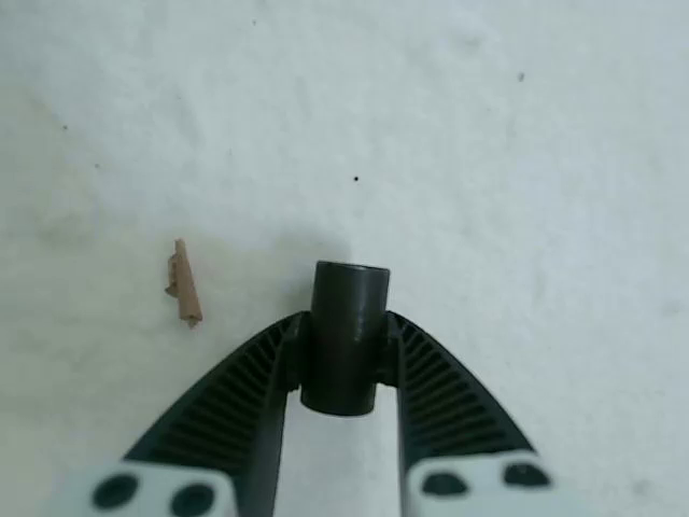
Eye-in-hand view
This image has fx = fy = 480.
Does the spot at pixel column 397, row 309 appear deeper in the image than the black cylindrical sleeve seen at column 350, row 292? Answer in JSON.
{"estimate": true}
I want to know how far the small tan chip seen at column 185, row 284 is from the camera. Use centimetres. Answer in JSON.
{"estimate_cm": 12.5}
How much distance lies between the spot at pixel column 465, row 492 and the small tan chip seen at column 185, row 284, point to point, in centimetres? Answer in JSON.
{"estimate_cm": 8.4}
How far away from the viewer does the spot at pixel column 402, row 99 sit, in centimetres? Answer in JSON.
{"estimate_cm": 12.6}
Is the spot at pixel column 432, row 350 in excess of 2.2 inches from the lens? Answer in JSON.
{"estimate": true}
